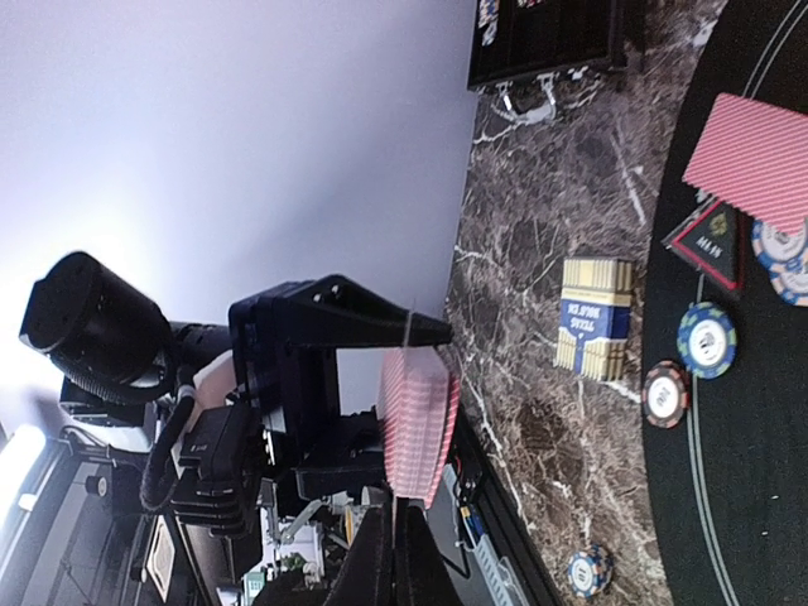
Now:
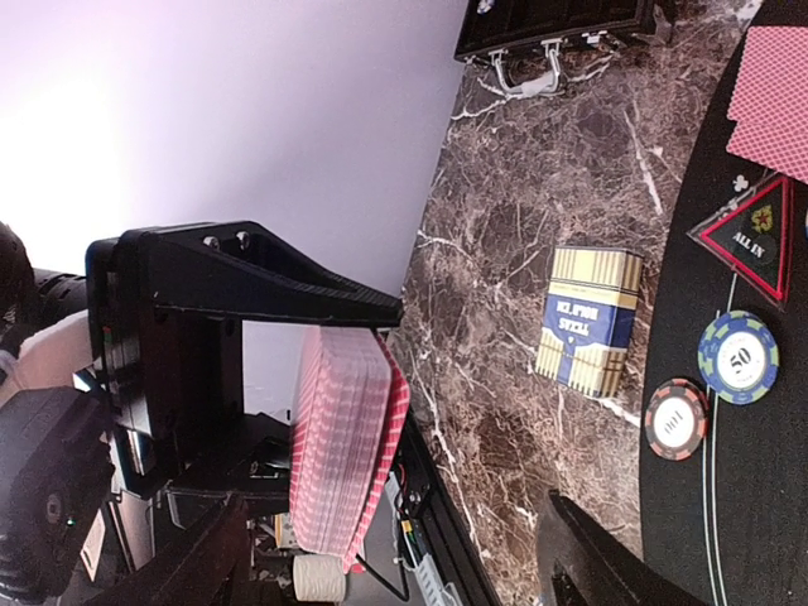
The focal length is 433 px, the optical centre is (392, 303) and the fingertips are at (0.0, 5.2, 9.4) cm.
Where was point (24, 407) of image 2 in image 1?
[214, 419]
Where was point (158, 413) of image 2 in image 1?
[289, 417]
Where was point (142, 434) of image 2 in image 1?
[276, 434]
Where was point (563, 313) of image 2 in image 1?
[573, 314]
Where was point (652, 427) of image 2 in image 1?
[647, 402]
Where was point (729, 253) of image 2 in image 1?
[695, 254]
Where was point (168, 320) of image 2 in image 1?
[293, 353]
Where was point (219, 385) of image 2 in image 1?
[323, 396]
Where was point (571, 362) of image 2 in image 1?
[582, 355]
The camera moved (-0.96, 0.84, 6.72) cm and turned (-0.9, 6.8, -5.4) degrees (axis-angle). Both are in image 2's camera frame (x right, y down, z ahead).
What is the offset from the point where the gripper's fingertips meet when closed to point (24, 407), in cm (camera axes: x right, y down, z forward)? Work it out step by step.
Same point in image 1: (214, 419)
Lens distortion: too large to triangulate
Depth by eye: about 7.7 cm
Right of the camera: about -8.9 cm
Down from the camera: about 2.5 cm
Offset = (right, down, depth) - fingertips = (-8.9, 2.5, 7.7) - (0.0, 5.2, 9.4) = (-8.9, -2.7, -1.7) cm
Is that point where the fingertips would close? no
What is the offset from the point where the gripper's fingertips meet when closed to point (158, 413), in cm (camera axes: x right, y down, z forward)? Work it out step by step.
Same point in image 1: (289, 417)
Lens distortion: too large to triangulate
Depth by eye: about 12.8 cm
Right of the camera: about -7.9 cm
Down from the camera: about 3.7 cm
Offset = (right, down, depth) - fingertips = (-7.9, 3.7, 12.8) - (0.0, 5.2, 9.4) = (-7.9, -1.5, 3.4) cm
Is that point where the fingertips would close? no
